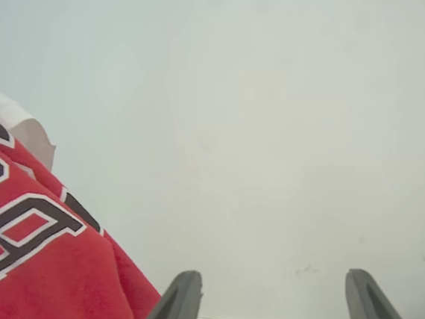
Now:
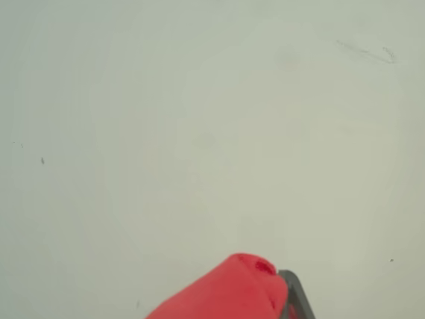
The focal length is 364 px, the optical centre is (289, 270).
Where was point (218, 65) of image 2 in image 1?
out of view
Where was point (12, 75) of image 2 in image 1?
out of view
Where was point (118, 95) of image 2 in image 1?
out of view
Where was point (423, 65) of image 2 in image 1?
out of view
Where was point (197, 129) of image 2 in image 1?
out of view
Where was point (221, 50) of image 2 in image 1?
out of view
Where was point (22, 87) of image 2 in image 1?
out of view
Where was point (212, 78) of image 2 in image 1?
out of view
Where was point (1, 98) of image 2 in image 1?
out of view
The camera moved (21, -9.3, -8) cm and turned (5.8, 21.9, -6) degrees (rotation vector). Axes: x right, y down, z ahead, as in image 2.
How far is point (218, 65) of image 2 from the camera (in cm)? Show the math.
In image 1: out of view, so can't triangulate
Depth by eye ≈ 39.4 cm
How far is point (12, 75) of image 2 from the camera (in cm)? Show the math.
In image 1: out of view, so can't triangulate
Depth by eye ≈ 37.8 cm
